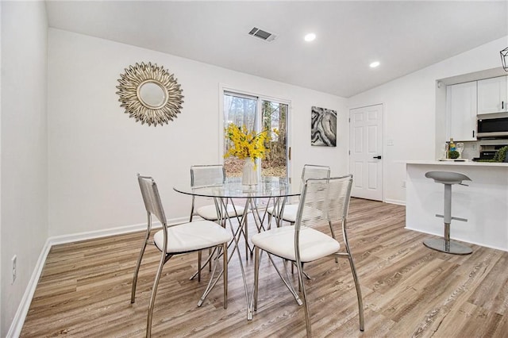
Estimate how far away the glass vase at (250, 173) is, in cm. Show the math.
Opposite edges: (249, 157), (249, 185)
True size: about 24.2 cm
Size in the image = 185 - 157 = 28 px
Focal length: about 250 px
Distance = focal length * true size / size in the image = 250 * 24.2 / 28 = 216.1 cm
